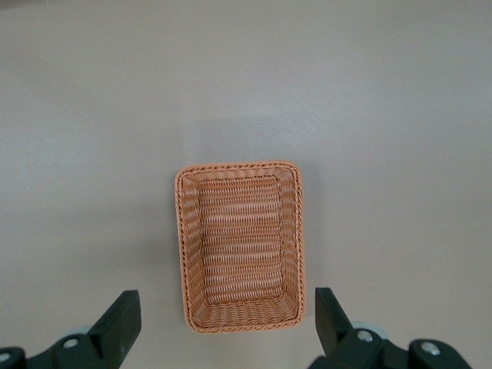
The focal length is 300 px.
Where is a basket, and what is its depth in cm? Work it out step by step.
Position in the image: (240, 209)
Opposite edges: (237, 163), (245, 330)
Apparent size = sqrt((245 - 237)^2 + (330 - 163)^2) = 167 px
Actual size ≈ 32.6 cm
Depth = focal length * actual size / apparent size = 300 * 32.6 / 167 = 58.6 cm
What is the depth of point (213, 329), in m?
0.58
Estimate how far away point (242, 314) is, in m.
0.61
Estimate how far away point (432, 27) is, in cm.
60.6
